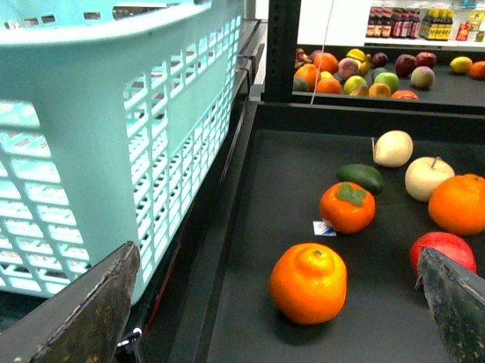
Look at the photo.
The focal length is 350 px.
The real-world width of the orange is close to 95mm.
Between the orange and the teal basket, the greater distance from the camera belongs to the orange.
